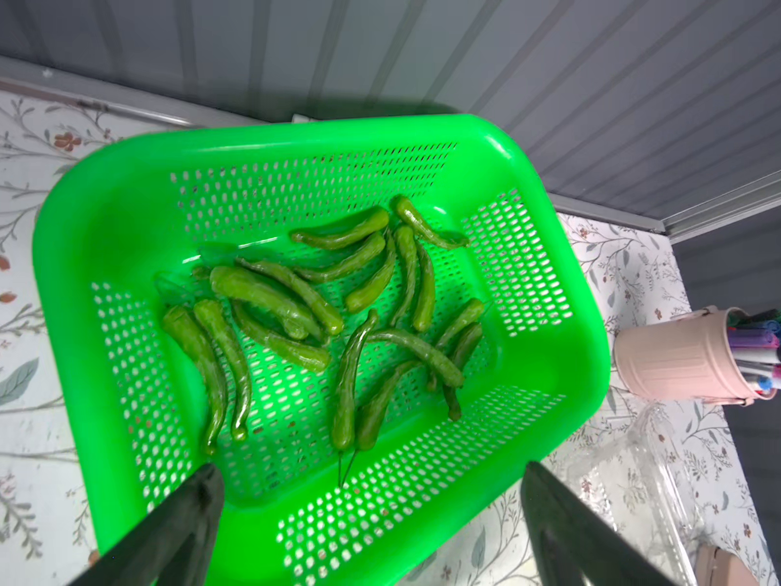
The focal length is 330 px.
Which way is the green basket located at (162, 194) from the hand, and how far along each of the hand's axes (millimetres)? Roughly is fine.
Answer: 128 to the left, 47 up, 147 forward
